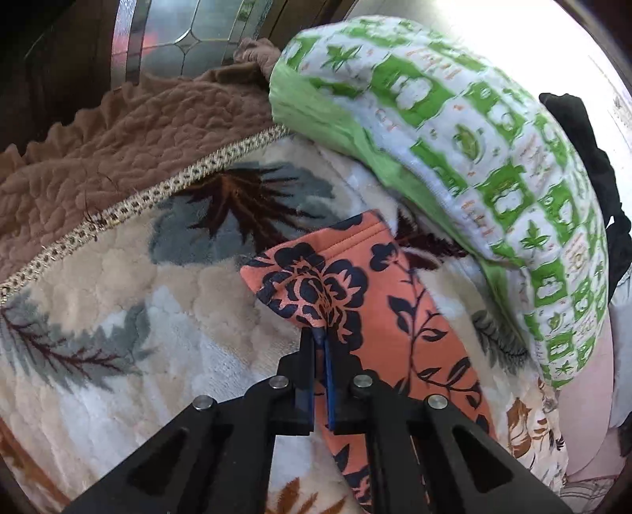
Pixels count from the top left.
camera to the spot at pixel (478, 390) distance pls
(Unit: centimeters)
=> 14.0cm
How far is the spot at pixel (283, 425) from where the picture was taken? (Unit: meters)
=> 0.060m
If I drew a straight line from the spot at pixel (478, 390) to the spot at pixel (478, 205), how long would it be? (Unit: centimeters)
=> 13.8cm
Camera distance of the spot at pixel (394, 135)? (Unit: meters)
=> 0.128m
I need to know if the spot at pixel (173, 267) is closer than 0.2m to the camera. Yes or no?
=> Yes
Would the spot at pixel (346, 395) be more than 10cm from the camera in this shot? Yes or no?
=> No
